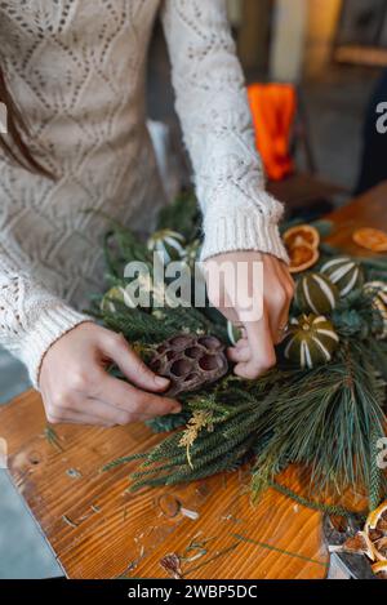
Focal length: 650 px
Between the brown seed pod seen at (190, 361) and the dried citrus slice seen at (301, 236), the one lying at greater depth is the dried citrus slice.
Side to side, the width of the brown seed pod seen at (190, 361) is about 3.0 inches.
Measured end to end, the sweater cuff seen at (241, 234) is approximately 3.1 inches.
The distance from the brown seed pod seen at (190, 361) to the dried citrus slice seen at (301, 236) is 11.6 inches.
